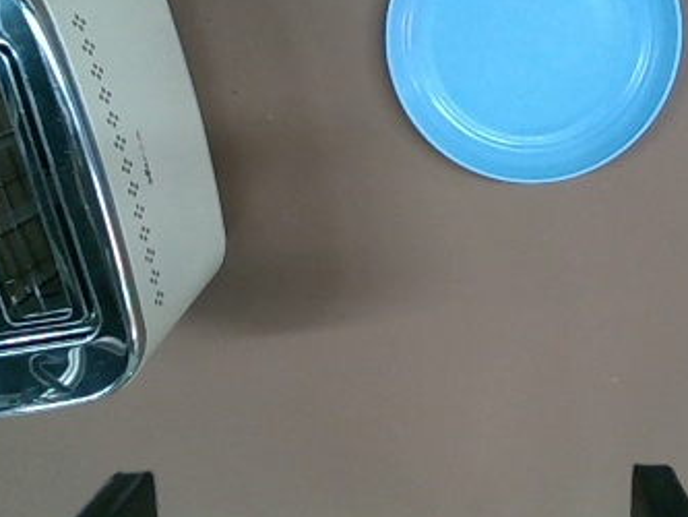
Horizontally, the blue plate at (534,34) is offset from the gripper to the right.
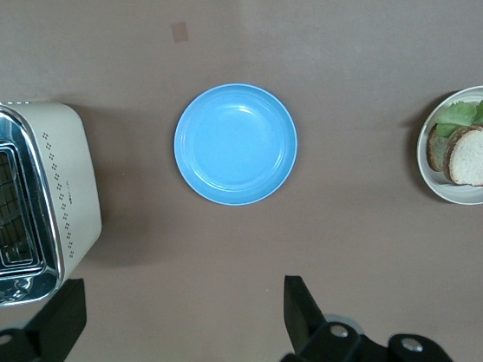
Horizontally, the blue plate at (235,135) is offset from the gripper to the right.
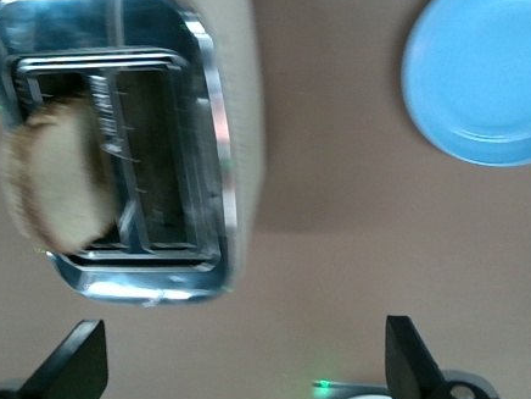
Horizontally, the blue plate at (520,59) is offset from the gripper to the right.
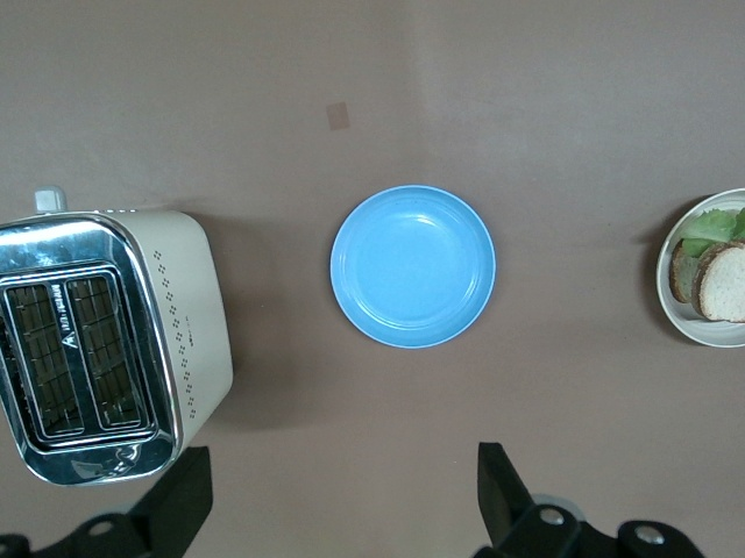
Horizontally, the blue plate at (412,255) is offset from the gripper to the right.
